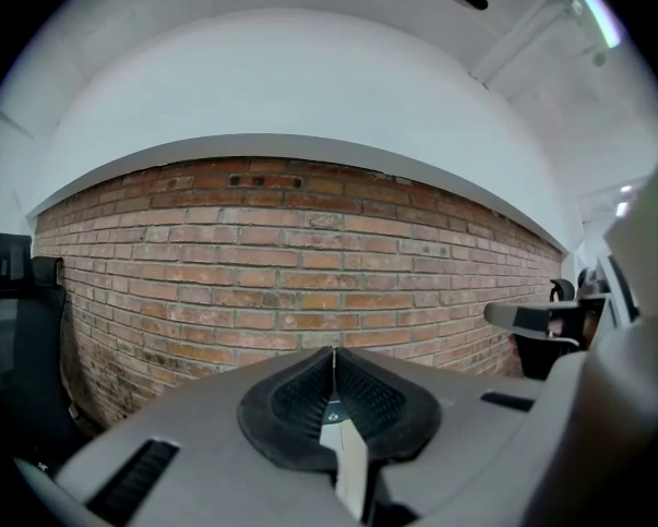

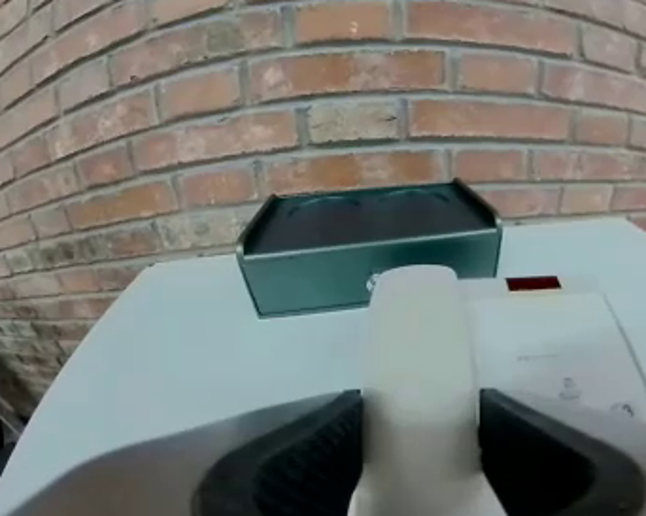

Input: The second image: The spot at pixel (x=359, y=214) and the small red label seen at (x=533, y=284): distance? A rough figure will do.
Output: That's roughly 8in.
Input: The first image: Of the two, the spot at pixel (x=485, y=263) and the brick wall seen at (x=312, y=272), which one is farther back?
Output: I'd go with the spot at pixel (x=485, y=263).
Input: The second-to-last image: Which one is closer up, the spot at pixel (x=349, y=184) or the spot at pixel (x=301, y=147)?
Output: It looks like the spot at pixel (x=301, y=147) is nearer.
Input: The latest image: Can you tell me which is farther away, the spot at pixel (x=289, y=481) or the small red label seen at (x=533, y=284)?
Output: My answer is the small red label seen at (x=533, y=284).
